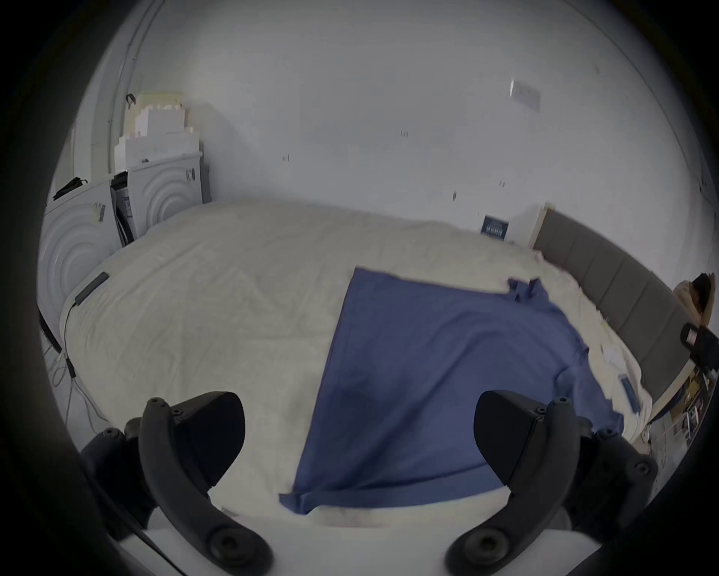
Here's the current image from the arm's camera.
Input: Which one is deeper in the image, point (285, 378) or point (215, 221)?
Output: point (215, 221)
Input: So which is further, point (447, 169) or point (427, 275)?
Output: point (447, 169)
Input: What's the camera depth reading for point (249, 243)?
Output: ~58.6 centimetres
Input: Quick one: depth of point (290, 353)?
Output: ~30.5 centimetres
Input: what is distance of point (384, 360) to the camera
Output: ~31.8 centimetres
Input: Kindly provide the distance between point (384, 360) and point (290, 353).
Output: ~14.7 centimetres
